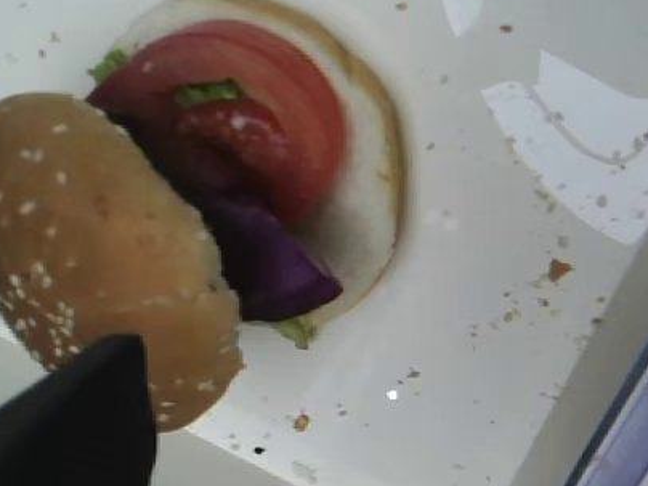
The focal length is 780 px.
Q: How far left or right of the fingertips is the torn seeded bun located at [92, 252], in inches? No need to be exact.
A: 3 in left
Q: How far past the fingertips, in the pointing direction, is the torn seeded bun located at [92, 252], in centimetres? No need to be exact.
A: 5 cm
